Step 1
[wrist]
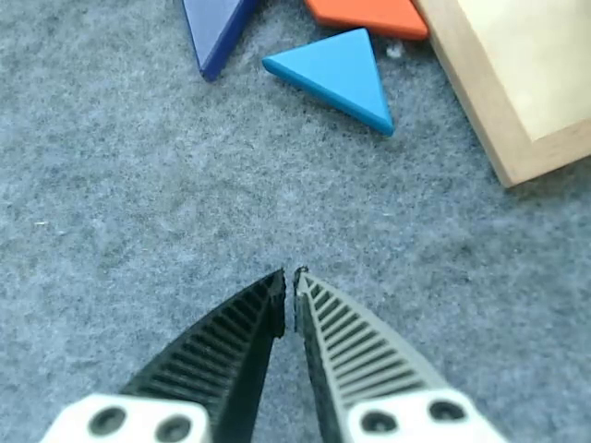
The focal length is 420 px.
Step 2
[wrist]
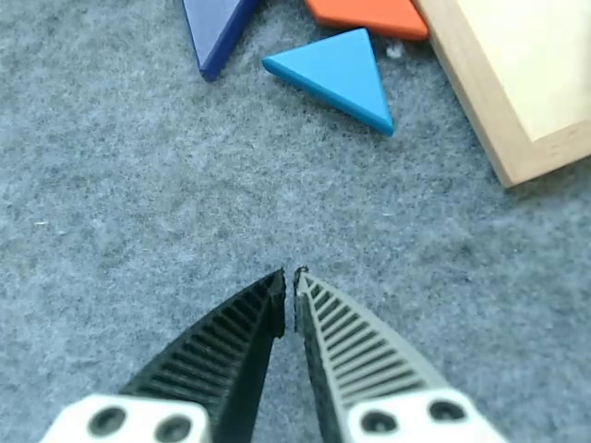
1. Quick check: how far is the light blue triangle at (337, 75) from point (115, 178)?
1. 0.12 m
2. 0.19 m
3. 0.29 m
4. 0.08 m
4
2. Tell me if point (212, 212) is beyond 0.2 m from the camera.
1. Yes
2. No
2
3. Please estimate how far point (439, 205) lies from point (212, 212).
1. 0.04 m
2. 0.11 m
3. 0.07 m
3
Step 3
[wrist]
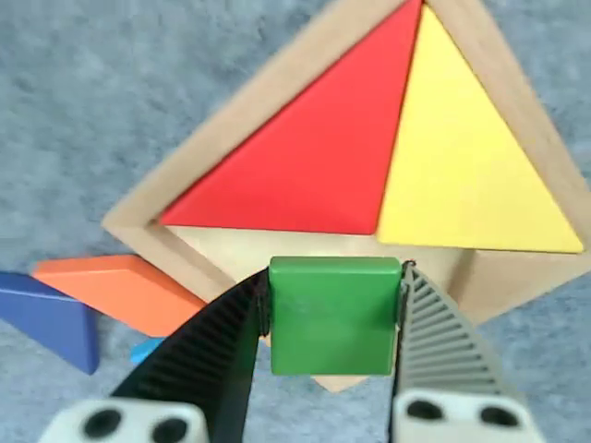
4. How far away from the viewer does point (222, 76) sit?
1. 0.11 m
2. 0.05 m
1
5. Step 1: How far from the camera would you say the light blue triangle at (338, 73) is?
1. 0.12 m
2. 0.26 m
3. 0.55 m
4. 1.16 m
1
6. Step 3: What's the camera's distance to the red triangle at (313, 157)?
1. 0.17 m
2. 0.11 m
2
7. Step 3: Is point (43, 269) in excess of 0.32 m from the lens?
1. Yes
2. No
2
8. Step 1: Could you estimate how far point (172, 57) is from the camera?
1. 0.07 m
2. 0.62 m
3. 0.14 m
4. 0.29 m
3
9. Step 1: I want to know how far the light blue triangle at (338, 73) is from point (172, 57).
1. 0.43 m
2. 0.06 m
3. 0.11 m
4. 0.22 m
2
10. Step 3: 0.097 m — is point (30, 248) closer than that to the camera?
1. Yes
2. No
2
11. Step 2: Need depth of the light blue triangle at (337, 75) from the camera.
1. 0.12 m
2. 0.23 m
1
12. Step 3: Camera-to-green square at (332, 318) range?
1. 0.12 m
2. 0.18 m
1
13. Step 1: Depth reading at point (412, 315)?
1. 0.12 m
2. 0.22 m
1
